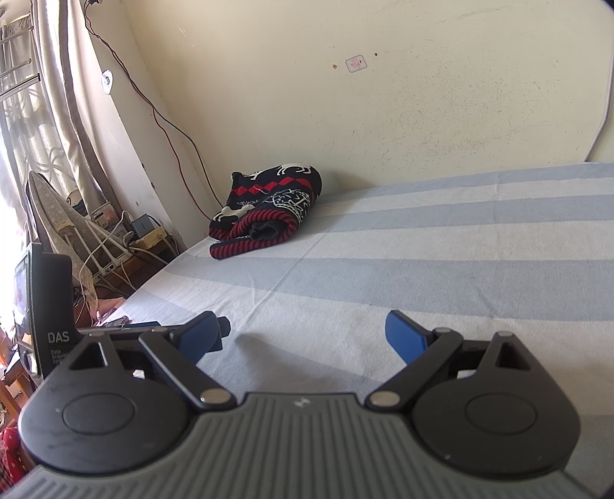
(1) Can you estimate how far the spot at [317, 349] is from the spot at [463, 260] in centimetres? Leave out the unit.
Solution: 13.6
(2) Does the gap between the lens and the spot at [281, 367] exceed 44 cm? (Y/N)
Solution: N
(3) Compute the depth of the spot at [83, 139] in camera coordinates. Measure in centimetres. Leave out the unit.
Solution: 76.6
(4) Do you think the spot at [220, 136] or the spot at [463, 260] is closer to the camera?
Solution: spot at [463, 260]
